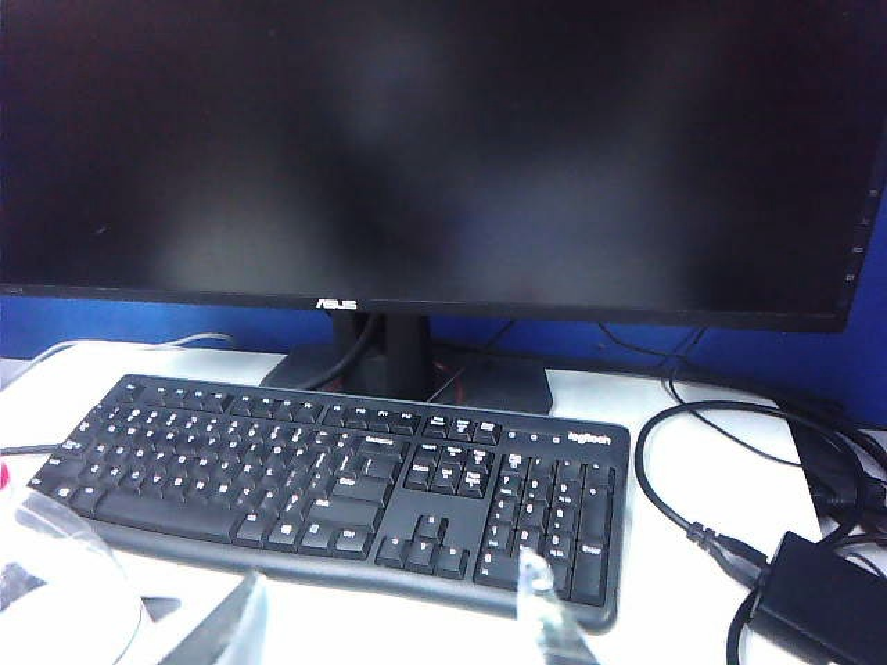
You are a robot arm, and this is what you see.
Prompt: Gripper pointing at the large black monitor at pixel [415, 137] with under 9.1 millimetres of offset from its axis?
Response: No.

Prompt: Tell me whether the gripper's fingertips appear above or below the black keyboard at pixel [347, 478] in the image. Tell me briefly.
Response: In the image, the gripper's fingertips are below the black keyboard at pixel [347, 478].

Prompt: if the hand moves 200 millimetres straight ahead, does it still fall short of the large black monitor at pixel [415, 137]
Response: Yes.

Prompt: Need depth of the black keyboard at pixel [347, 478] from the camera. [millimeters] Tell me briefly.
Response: Close to 442 millimetres.

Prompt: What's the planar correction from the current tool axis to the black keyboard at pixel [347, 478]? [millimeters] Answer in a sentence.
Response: Move 70 millimetres left and 238 millimetres down.

